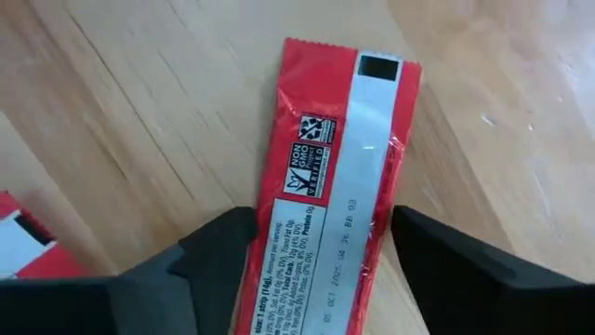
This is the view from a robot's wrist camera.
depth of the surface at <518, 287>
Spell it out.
Five centimetres
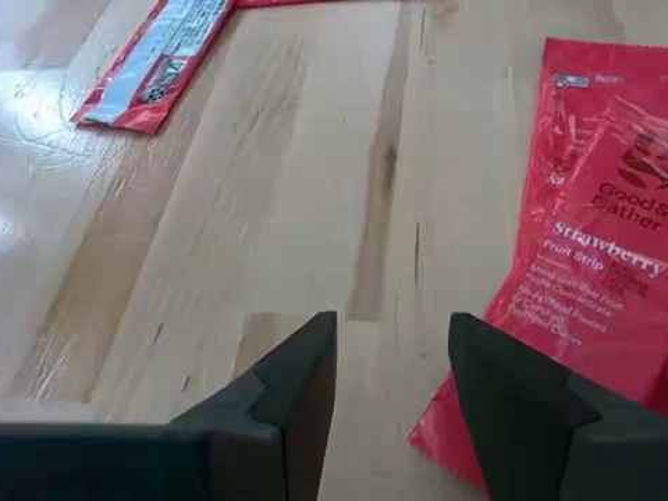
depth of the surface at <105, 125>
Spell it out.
Twenty-one centimetres
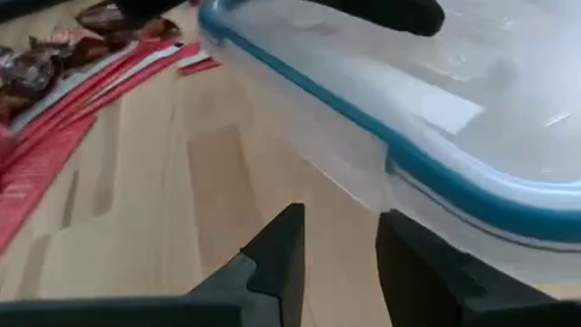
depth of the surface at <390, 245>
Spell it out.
Nine centimetres
